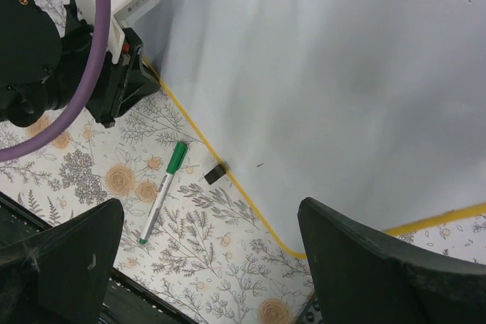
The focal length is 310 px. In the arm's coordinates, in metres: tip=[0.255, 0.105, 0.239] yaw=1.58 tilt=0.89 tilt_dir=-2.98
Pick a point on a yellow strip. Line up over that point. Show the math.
Yellow strip: pixel (449, 216)
Going straight down, the gripper lands at: (249, 180)
Error right in the image ≈ 0.218 m
Error up in the image ≈ -0.039 m
Image right, in the arm's axes = (cos(yaw), sin(yaw)) = (cos(1.58), sin(1.58)) = (-0.009, 1.000)
Image up, in the arm's axes = (-sin(yaw), cos(yaw)) = (-1.000, -0.009)
Move = error right × image right + error up × image up = 0.218 × (-0.009, 1.000) + (-0.039) × (-1.000, -0.009) = (0.037, 0.218) m
New position = tip + move = (0.255, 0.105) + (0.037, 0.218) = (0.292, 0.323) m
Distance to move = √(0.037² + 0.218²) = 0.221 m
Lined up before moving (within 0.02 m)? 0.221 ≥ 0.02, so no
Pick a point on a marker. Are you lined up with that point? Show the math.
Marker: pixel (180, 150)
Going straight down, the gripper lands at: (249, 180)
Error right in the image ≈ -0.086 m
Error up in the image ≈ 0.039 m
Image right, in the arm's axes = (cos(yaw), sin(yaw)) = (cos(1.58), sin(1.58)) = (-0.009, 1.000)
Image up, in the arm's axes = (-sin(yaw), cos(yaw)) = (-1.000, -0.009)
Move = error right × image right + error up × image up = -0.086 × (-0.009, 1.000) + 0.039 × (-1.000, -0.009) = (-0.038, -0.086) m
New position = tip + move = (0.255, 0.105) + (-0.038, -0.086) = (0.217, 0.019) m
Distance to move = √((-0.038)² + (-0.086)²) = 0.094 m
Lined up (within 0.02 m)? 0.094 ≥ 0.02, so no
